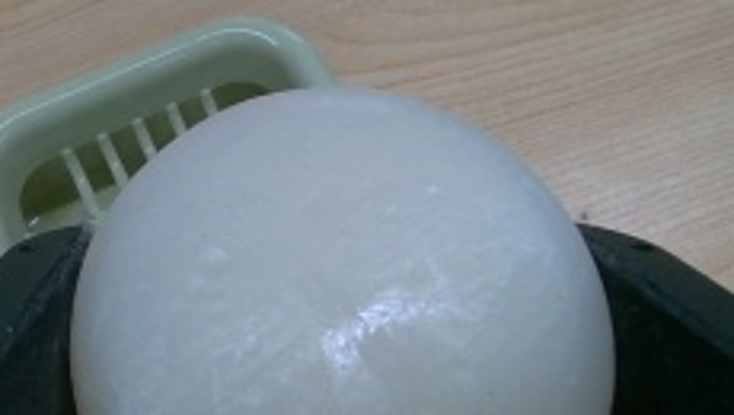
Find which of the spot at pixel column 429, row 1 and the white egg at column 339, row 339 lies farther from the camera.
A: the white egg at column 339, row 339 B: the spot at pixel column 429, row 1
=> B
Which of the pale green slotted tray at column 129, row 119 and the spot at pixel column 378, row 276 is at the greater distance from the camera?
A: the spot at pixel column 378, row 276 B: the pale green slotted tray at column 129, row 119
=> B
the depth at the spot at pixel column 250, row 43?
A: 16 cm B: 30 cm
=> A
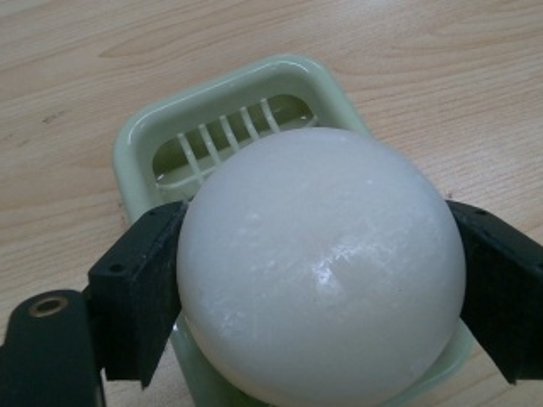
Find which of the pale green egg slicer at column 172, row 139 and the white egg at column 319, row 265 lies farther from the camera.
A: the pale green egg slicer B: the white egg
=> A
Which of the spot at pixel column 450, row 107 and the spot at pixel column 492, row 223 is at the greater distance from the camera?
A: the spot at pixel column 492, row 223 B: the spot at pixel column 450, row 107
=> B
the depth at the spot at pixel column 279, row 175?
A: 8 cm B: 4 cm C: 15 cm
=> A
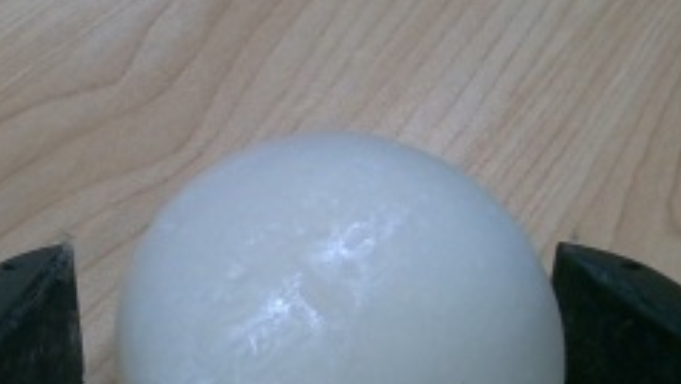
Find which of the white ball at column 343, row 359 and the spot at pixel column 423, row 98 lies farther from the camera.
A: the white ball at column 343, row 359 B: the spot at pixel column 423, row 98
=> B
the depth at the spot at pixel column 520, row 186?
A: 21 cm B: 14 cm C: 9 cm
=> B
